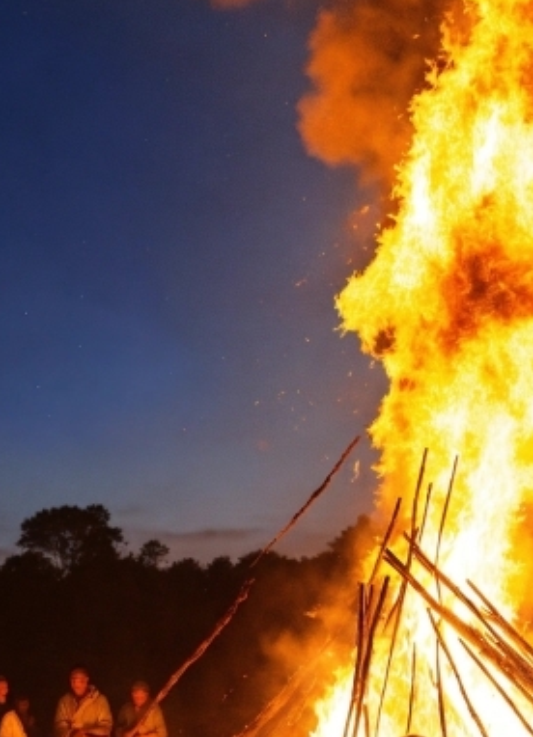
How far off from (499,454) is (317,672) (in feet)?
7.49

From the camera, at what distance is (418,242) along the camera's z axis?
9.01 m

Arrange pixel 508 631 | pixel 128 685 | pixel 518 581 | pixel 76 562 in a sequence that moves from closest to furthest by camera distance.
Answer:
1. pixel 508 631
2. pixel 518 581
3. pixel 128 685
4. pixel 76 562

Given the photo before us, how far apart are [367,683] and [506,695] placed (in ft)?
3.20

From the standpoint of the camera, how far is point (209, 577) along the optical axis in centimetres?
3417

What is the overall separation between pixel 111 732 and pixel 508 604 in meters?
6.03

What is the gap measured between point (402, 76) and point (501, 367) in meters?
2.61

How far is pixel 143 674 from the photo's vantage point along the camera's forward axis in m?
29.3

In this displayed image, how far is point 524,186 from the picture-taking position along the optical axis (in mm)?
8816

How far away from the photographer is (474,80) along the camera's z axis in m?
8.92

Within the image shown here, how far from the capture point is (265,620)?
3026 cm

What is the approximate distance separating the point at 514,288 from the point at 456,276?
476mm

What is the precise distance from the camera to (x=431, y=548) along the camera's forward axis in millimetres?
8859

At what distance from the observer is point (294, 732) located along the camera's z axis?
8.23m

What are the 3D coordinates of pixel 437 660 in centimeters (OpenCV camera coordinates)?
(120, 205, 748)

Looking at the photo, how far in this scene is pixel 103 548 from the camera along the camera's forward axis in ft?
127

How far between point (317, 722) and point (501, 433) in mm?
2732

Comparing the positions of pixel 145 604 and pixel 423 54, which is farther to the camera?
pixel 145 604

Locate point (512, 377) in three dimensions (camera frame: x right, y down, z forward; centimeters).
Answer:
(201, 7, 881)

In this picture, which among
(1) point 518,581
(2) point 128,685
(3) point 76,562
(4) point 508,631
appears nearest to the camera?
(4) point 508,631

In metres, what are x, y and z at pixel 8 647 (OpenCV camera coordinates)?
(-7.19, 7.83, 30.71)

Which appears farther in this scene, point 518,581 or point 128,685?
point 128,685
